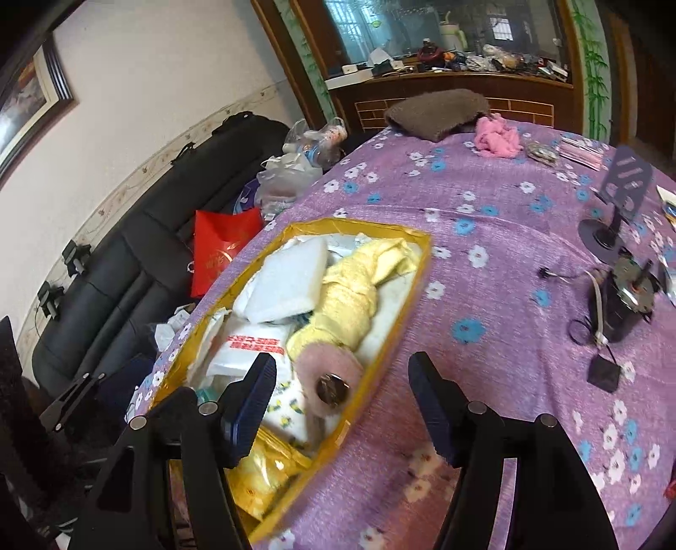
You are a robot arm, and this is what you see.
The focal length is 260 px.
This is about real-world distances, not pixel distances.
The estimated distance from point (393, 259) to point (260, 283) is 4.6in.
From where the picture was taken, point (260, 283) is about 8.7in away.
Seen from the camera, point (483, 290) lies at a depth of 8.2in.
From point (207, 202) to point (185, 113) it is 23.1in.
